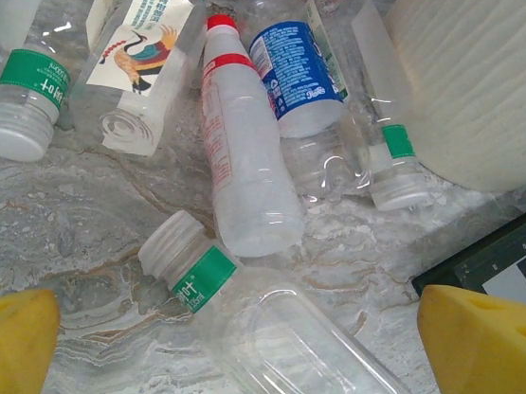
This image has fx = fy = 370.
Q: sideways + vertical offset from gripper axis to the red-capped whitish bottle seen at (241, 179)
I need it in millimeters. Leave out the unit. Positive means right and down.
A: 3, 33
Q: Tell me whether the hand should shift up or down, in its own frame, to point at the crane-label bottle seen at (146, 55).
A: up
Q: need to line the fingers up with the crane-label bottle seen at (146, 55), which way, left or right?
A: left
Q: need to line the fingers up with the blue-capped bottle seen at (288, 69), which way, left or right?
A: right
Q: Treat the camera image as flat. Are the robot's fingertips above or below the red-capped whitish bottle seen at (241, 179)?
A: below
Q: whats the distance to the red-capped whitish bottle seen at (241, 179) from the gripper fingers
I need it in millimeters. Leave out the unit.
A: 139
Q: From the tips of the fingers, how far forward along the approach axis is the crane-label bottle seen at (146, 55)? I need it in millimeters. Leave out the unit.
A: 174
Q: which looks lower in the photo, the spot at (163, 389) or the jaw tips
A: the spot at (163, 389)
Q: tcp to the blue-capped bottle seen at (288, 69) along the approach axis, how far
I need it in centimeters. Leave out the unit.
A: 21.7
